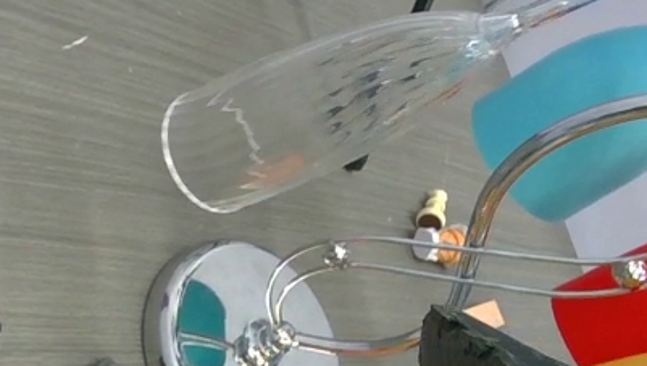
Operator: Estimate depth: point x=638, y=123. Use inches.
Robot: About 13.4 inches.
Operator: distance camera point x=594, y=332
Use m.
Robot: About 0.346 meters.
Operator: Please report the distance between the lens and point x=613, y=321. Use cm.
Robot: About 34.2 centimeters.
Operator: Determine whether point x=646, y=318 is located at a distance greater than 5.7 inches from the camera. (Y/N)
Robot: Y.
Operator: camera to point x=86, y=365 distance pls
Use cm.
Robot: About 35.4 centimeters.
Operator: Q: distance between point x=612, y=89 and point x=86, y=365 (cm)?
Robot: About 29.6 centimeters.
